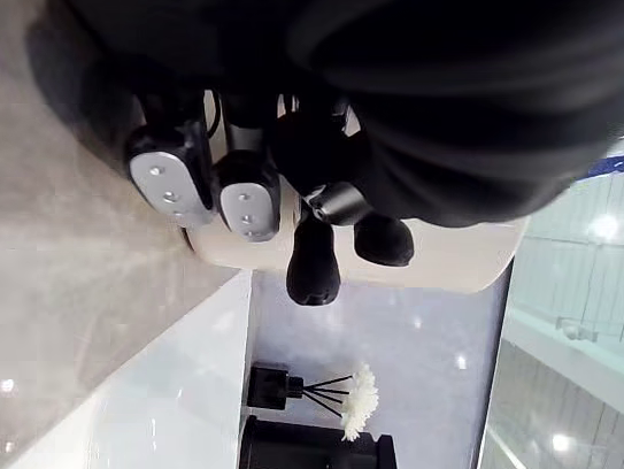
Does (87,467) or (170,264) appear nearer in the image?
(87,467)

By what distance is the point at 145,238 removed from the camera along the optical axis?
131mm

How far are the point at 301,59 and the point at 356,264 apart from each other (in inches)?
4.97

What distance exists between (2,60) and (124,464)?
14.1cm

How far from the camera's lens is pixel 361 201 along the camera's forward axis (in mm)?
90

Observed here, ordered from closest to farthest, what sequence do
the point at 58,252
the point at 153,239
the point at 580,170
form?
1. the point at 580,170
2. the point at 58,252
3. the point at 153,239

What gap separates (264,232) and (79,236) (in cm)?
5.3

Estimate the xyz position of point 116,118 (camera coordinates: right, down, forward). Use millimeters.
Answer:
(-54, -32, 97)

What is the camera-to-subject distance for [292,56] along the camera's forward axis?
0.228ft

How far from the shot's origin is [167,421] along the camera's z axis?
16.1 centimetres

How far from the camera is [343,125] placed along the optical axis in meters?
0.088

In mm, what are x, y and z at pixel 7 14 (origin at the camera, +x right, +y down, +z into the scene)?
(-59, -43, 67)

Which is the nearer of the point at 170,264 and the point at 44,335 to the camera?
the point at 44,335

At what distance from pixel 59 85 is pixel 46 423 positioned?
96mm

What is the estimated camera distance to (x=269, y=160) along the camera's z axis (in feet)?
0.307

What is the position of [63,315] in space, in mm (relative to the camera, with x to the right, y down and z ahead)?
(-76, 25, 105)

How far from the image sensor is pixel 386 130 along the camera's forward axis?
6.8 centimetres

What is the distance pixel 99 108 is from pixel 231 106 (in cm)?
3.6

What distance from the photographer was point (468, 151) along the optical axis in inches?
2.55

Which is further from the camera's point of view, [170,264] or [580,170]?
[170,264]

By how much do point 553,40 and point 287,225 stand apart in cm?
10.5

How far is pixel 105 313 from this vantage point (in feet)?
0.389

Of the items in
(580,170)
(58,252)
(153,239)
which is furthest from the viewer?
(153,239)
